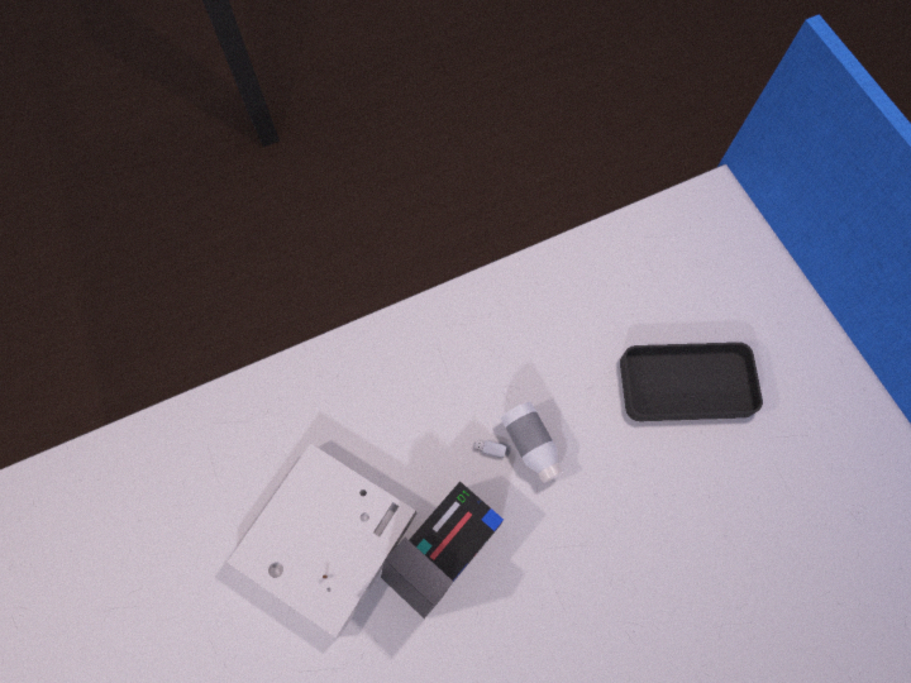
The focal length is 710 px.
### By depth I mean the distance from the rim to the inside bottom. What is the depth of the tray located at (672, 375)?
0.022 m

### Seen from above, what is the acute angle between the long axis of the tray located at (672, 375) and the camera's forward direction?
87°

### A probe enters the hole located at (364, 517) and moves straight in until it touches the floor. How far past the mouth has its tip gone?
0.006 m

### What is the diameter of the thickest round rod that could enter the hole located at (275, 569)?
0.019 m

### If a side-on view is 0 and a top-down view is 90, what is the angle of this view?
69°

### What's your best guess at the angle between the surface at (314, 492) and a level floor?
0°

